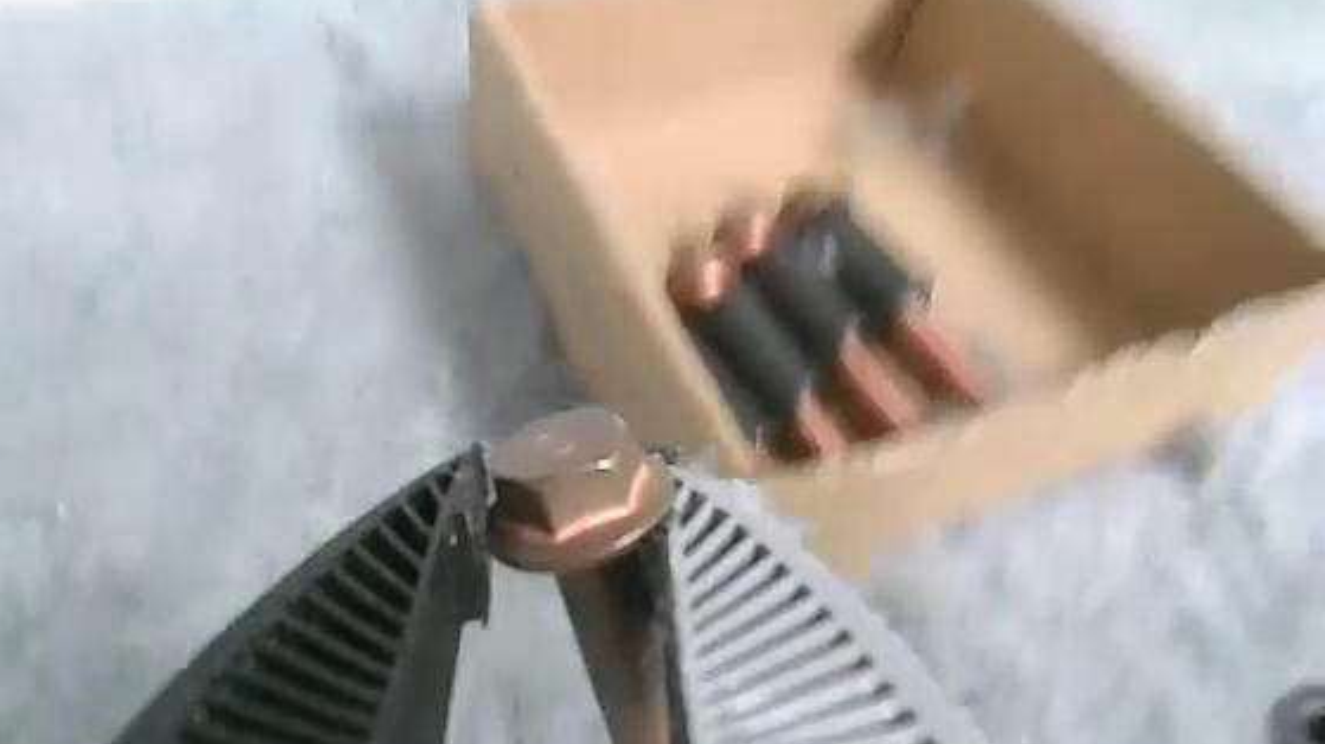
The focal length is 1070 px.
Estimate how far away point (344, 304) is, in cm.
28.1
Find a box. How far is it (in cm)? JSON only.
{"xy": [591, 212], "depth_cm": 22.5}
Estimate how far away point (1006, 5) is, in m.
0.296
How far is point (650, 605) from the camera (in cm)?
11.2
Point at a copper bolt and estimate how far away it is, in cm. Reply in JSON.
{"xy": [567, 477], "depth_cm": 11.0}
